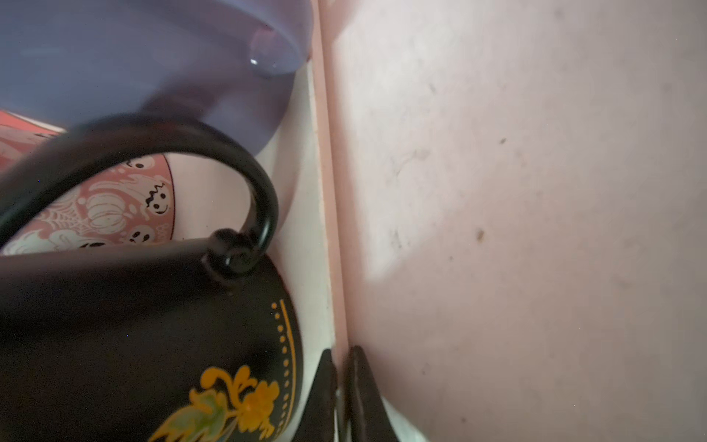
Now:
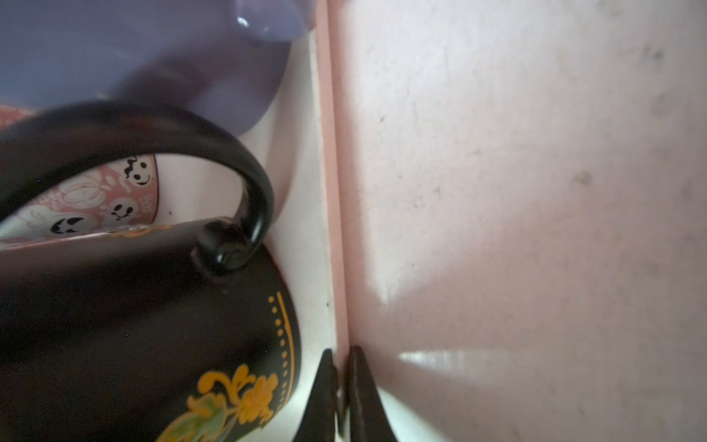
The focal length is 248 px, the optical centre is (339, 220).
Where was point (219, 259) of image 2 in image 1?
moved
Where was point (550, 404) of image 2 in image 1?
out of view
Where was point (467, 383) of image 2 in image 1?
out of view
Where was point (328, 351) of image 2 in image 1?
on the gripper
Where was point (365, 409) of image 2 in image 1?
on the gripper
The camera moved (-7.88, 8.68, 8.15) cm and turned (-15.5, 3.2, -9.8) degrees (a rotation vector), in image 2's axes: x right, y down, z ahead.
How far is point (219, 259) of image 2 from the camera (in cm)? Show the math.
In image 1: it moved, so can't triangulate
Depth by eye ≈ 8.9 cm
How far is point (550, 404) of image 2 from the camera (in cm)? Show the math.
In image 1: out of view, so can't triangulate
Depth by eye ≈ 6.2 cm
